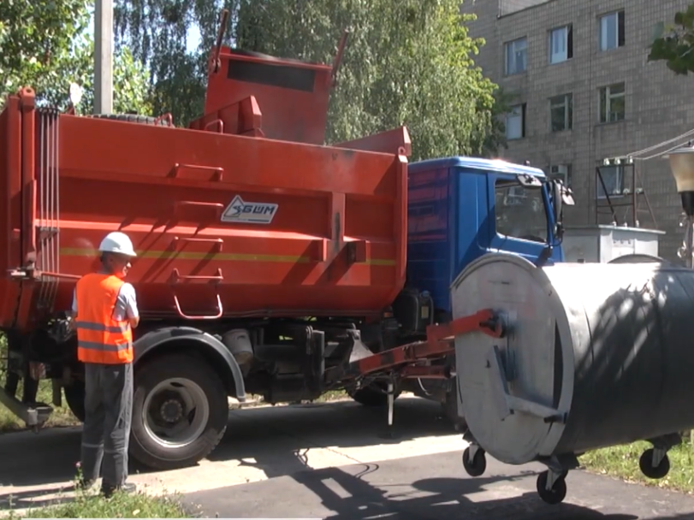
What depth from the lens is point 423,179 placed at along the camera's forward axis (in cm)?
831

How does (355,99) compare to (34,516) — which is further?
(355,99)

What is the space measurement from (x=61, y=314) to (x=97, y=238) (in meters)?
0.66

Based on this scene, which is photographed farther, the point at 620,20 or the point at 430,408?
the point at 620,20

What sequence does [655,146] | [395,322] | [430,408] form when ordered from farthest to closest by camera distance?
[655,146] > [430,408] > [395,322]

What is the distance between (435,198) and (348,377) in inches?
77.0

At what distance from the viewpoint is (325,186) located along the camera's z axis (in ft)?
23.9

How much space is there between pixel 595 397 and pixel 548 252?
11.7 feet

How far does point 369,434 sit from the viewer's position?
330 inches

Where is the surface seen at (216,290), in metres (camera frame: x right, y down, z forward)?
(-1.06, 0.25, 6.88)

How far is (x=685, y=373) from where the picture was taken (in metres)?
5.31

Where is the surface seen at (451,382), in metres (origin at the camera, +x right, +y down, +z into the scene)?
(0.89, 1.05, 7.19)

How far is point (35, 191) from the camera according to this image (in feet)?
19.7

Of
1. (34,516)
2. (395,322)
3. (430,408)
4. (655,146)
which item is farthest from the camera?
(655,146)

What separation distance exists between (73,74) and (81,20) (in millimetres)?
686

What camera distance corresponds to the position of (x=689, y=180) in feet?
26.6

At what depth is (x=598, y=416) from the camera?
4948mm

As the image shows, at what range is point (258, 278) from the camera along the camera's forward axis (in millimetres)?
6993

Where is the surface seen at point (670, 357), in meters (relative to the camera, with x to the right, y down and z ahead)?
(2.01, 0.60, 5.24)

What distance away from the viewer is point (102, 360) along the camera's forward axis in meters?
5.72

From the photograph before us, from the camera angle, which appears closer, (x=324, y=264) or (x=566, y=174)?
(x=324, y=264)

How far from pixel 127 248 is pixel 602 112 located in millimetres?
25308

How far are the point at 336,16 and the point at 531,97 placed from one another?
50.9 ft
